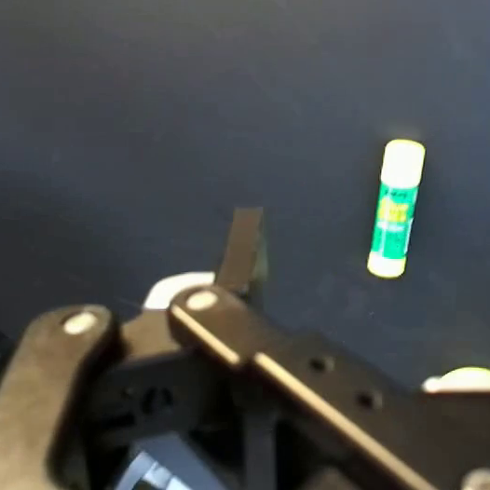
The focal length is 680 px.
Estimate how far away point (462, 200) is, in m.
0.582
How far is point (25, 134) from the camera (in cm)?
62.7
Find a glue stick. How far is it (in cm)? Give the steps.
Pixel: (402, 151)
Endpoints: (382, 276), (407, 140)
Size in the image = √((407 - 382)² + (276 - 140)²) = 138 px
Real size ≈ 11.9 cm
Distance = focal length × real size / size in the image = 680 × 11.9 / 138 = 58.6 cm
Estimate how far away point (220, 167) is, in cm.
60.8
